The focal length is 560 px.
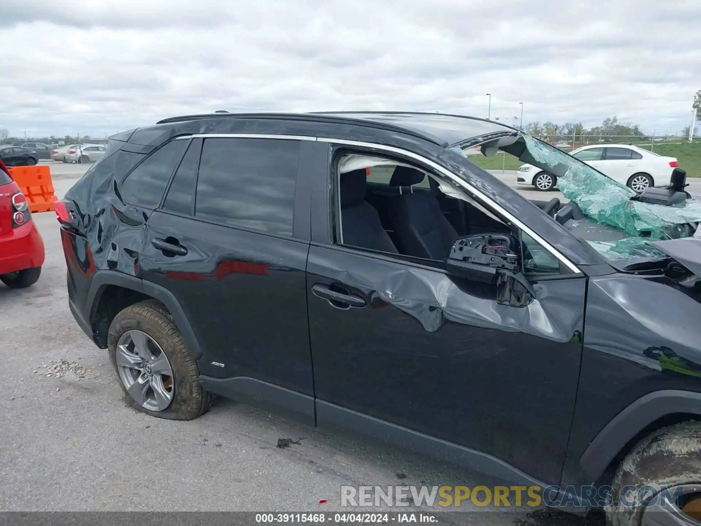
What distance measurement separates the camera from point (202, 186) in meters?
3.14

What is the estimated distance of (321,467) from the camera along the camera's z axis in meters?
3.07

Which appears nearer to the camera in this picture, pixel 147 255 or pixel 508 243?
pixel 508 243

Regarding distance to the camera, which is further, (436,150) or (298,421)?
(298,421)

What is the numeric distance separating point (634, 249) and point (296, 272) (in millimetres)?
1539

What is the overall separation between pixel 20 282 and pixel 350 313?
5.25m

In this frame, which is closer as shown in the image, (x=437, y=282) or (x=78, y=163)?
(x=437, y=282)

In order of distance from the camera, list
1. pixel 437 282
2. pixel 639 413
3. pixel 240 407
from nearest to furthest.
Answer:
pixel 639 413
pixel 437 282
pixel 240 407

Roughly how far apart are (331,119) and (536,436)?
68.6 inches

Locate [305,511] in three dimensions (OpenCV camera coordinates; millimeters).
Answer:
(-221, 1210, 2730)

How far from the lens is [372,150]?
265 cm

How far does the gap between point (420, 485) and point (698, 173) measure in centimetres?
2524

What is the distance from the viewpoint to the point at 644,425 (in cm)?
200

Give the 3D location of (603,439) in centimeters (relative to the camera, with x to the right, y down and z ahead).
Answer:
(95, 66, 209)

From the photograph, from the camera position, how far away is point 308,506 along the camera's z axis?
2.76m

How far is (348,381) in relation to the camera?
105 inches

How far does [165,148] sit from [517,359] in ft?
7.73

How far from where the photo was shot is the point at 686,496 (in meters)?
1.97

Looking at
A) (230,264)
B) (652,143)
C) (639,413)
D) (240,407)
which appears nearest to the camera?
(639,413)

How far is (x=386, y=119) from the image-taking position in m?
2.91

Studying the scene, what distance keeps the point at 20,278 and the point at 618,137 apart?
31.9 metres

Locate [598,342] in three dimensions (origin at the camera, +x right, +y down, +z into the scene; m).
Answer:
(0.91, 0.29, 2.06)

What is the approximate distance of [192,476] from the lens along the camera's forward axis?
3.00 m
